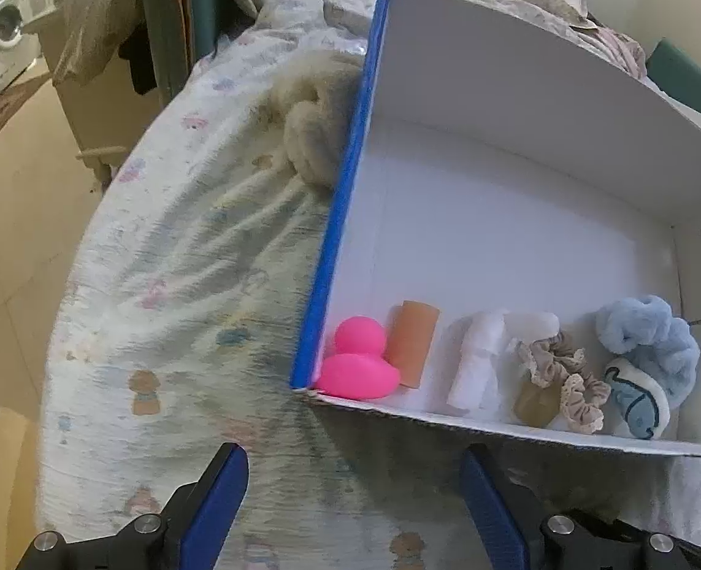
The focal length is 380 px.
In this photo, of the spot at pixel x=587, y=246 and the spot at pixel x=396, y=376, the one closer to the camera is the spot at pixel x=396, y=376.
The distance from the camera to the spot at pixel x=216, y=524 is 8 cm.
In camera coordinates, the spot at pixel x=593, y=219 has a depth of 27 cm.
From the viewpoint of this photo, the spot at pixel x=305, y=145 is 26 cm away.
Out of the spot at pixel x=262, y=299 and the spot at pixel x=489, y=163, the one further from the camera is the spot at pixel x=489, y=163.
